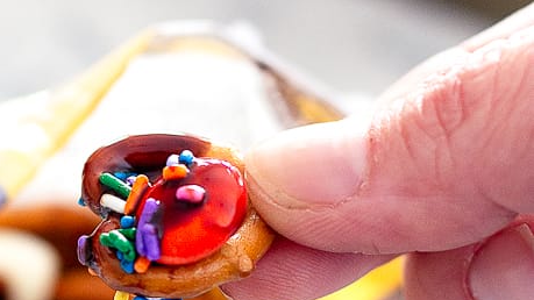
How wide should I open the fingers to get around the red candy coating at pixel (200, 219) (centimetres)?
1.4

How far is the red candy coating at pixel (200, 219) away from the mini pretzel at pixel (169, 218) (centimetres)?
0.4

